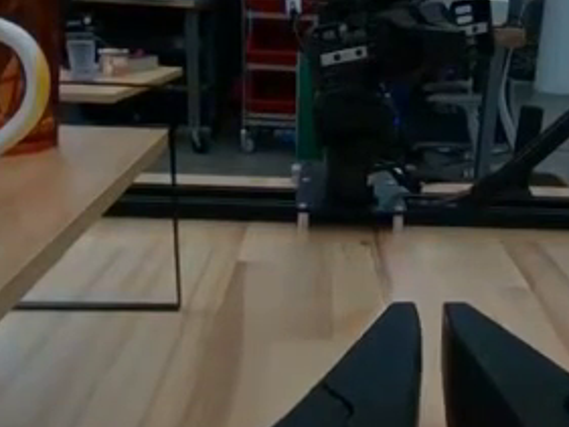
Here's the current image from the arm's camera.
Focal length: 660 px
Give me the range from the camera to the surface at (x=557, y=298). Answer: 0.582 meters.
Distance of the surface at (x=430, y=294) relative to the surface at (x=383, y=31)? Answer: 0.238 meters.
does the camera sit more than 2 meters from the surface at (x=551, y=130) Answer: No.
